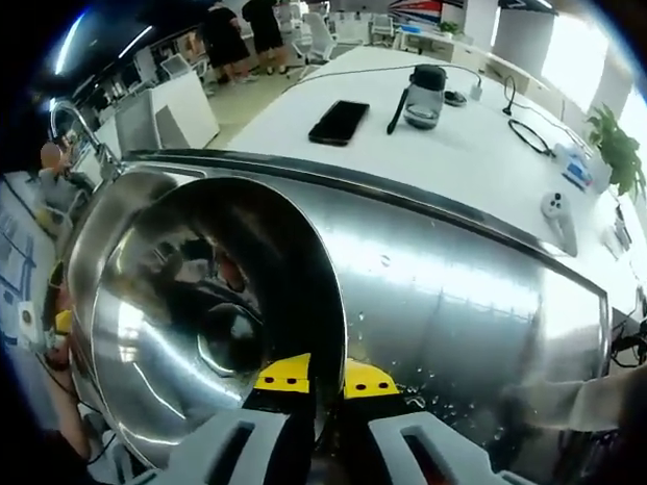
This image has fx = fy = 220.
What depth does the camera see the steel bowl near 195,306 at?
16.7 centimetres
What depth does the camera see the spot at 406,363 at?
14.8 centimetres
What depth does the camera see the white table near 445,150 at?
32.8 centimetres
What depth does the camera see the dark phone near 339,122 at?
37.1 centimetres
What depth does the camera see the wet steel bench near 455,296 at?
16.8 centimetres
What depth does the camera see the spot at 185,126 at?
138.6 centimetres
